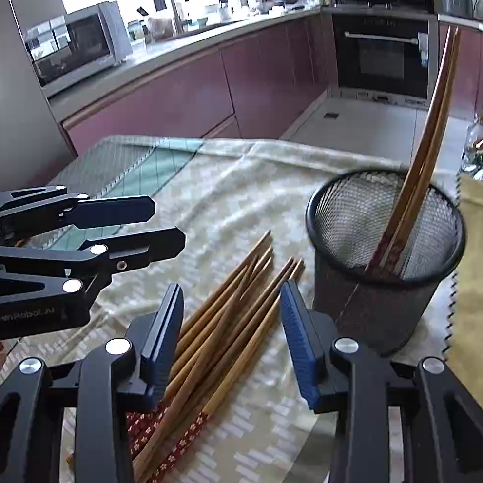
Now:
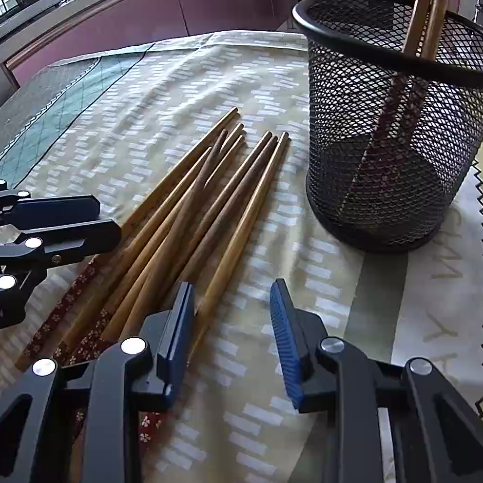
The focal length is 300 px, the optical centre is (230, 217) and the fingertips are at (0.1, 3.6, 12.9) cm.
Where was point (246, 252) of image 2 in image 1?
[262, 350]
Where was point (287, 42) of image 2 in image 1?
[316, 160]
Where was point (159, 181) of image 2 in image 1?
[207, 293]
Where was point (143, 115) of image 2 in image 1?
[194, 223]
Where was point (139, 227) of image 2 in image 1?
[190, 328]
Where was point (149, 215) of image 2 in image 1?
[198, 319]
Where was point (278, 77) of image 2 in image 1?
[305, 199]
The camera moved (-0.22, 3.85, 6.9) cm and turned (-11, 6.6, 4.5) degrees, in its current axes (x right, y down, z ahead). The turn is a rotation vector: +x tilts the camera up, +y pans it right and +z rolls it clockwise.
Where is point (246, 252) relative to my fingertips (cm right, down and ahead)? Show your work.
Same point in image 1: (262, 350)
Lens distortion: too large to triangulate
Estimated depth ≈ 14.7 cm
Right of the camera = (x - centre x) * depth / focal length = (246 - 230) * 14.7 / 300 = 0.8 cm
Down from the camera = (y - centre y) * depth / focal length = (252 - 217) * 14.7 / 300 = 1.7 cm
Offset = (right, down, depth) - fingertips = (0.8, 1.7, 14.7) - (0.1, 3.6, 12.9) = (0.7, -1.9, 1.8) cm
Would the fingertips close on that exact spot? no
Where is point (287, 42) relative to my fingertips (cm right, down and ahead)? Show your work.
Same point in image 1: (316, 160)
Lens distortion: too large to triangulate
Estimated depth ≈ 26.6 cm
Right of the camera ≈ 5.9 cm
Down from the camera ≈ -18.0 cm
Offset = (right, down, depth) - fingertips = (5.9, -18.0, 26.6) - (0.1, 3.6, 12.9) = (5.8, -21.6, 13.7) cm
Would the fingertips close on that exact spot? no
